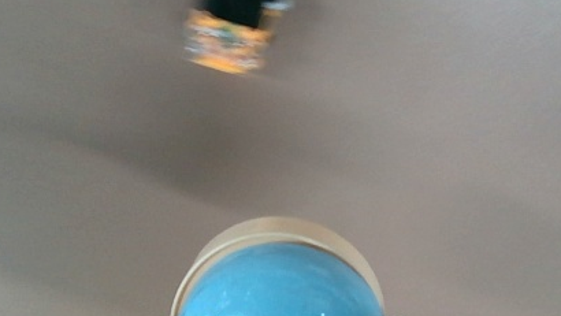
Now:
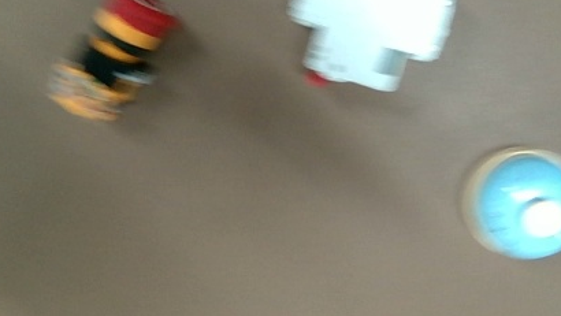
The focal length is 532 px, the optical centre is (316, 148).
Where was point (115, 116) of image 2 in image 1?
[267, 60]
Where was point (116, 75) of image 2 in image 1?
[261, 4]
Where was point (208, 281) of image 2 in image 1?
[427, 204]
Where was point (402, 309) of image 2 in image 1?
out of view
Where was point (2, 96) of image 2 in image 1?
[127, 85]
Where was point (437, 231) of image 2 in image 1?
out of view
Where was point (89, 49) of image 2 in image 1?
out of view
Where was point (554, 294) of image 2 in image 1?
out of view
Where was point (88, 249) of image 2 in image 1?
[283, 216]
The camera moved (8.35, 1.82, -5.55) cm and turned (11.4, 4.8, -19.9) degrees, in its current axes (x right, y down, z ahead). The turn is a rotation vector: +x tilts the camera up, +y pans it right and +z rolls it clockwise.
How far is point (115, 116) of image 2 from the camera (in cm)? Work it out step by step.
Match in image 1: (267, 60)
Lens distortion: small
Corrected for the turn = (267, 60) rotated by (-11.4, -4.8, 19.9) degrees = (238, 145)
Disparity in x = 238 − 115 = 123 px
Pixels from centre = 238 − 316 = -78 px
Depth = (focal length × move right − pixels from centre × move ahead) / disparity = (532 × 8.35 − (-78) × (-5.55)) / 123 = (4442.2 − 432.9) / 123 = 4009.3 / 123 = 32.6 cm
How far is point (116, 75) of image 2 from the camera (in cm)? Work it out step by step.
Match in image 1: (261, 4)
Lens distortion: small
Corrected for the turn = (261, 4) rotated by (-11.4, -4.8, 19.9) degrees = (252, 93)
Disparity in x = 252 − 116 = 136 px
Pixels from centre = 252 − 316 = -64 px
Depth = (focal length × move right − pixels from centre × move ahead) / disparity = (532 × 8.35 − (-64) × (-5.55)) / 136 = (4442.2 − 355.2) / 136 = 4087 / 136 = 30.1 cm
